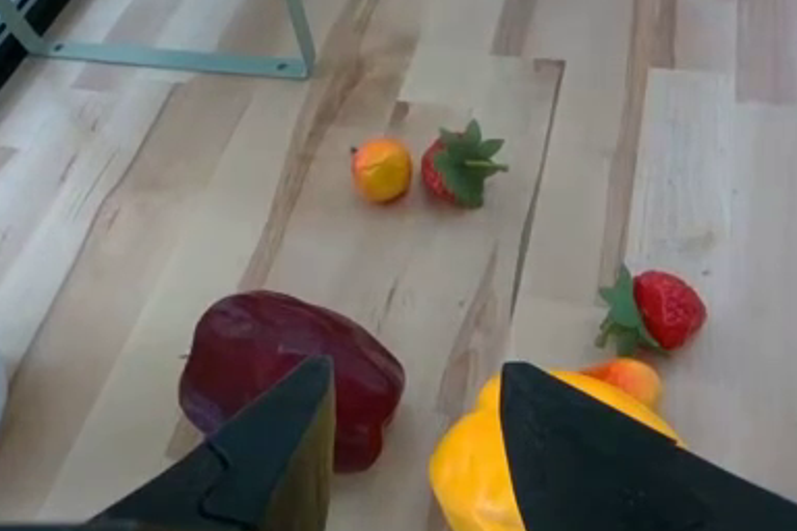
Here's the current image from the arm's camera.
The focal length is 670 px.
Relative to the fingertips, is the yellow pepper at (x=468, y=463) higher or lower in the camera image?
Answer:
Lower
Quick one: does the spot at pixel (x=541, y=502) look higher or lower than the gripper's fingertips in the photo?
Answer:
Lower
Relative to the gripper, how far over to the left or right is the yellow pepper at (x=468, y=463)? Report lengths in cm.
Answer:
Right by 2.4 centimetres
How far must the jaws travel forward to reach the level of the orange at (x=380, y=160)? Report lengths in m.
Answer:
0.228 metres
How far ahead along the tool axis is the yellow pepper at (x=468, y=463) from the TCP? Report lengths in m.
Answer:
0.080 metres
